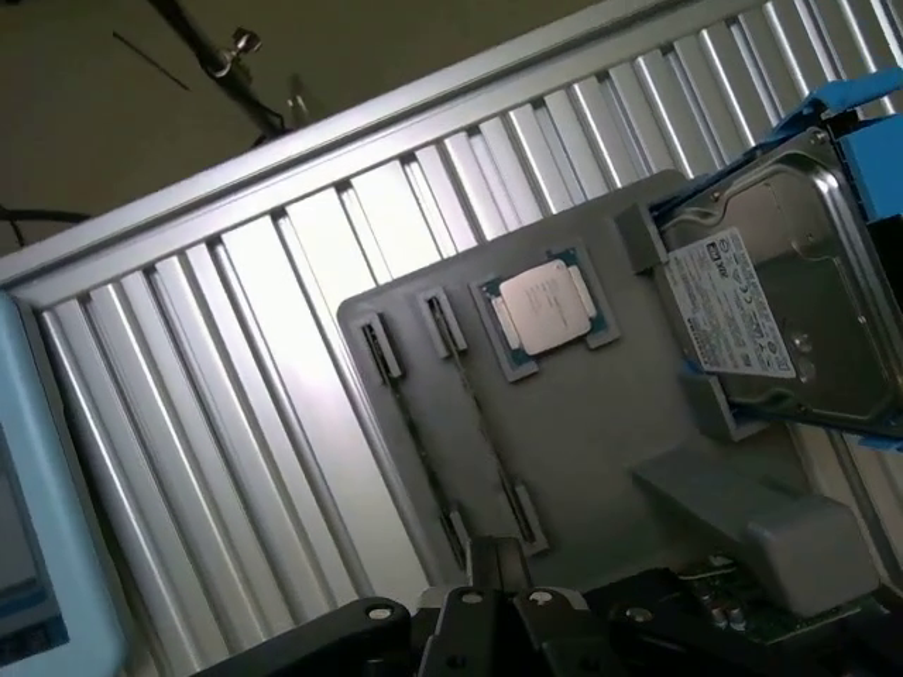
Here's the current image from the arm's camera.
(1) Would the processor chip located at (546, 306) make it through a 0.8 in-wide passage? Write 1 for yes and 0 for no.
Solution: 0
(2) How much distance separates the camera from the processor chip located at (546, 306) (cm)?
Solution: 29.1 cm
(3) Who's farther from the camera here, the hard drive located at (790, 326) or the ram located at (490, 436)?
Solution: The ram
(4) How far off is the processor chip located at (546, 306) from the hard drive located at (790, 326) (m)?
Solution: 0.118 m
